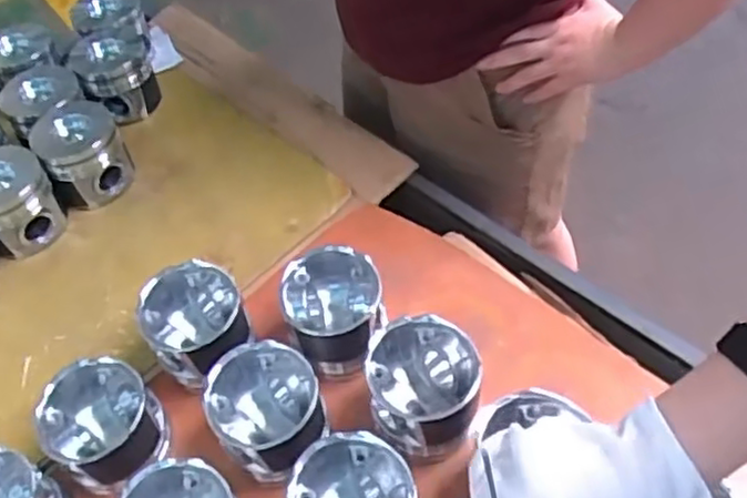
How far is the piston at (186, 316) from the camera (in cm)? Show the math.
Edges: (232, 276), (154, 354)
Physical size ≈ 10.5 cm
Size in the image = √((232 - 154)² + (354 - 276)²) = 110 px
Focal length ≈ 750 px
Depth = focal length × physical size / size in the image = 750 × 10.5 / 110 = 71.6 cm
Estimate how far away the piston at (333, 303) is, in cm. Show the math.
Edges: (333, 245), (333, 377)
Physical size ≈ 12.4 cm
Size in the image = 377 - 245 = 132 px
Depth = focal length × physical size / size in the image = 750 × 12.4 / 132 = 70.5 cm
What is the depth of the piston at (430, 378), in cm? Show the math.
Edges: (425, 313), (425, 460)
Physical size ≈ 12.6 cm
Size in the image = 460 - 313 = 147 px
Depth = focal length × physical size / size in the image = 750 × 12.6 / 147 = 64.3 cm
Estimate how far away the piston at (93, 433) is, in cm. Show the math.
Edges: (59, 371), (137, 471)
Physical size ≈ 11.1 cm
Size in the image = √((137 - 59)² + (471 - 371)²) = 127 px
Depth = focal length × physical size / size in the image = 750 × 11.1 / 127 = 65.6 cm
